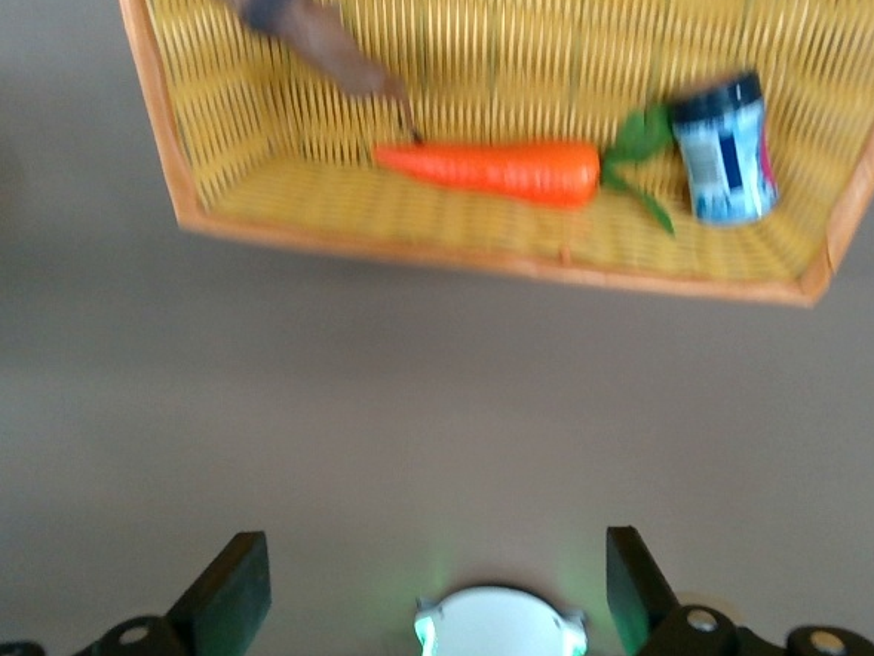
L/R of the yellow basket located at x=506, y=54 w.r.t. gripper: right
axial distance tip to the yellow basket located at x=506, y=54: 203 millimetres
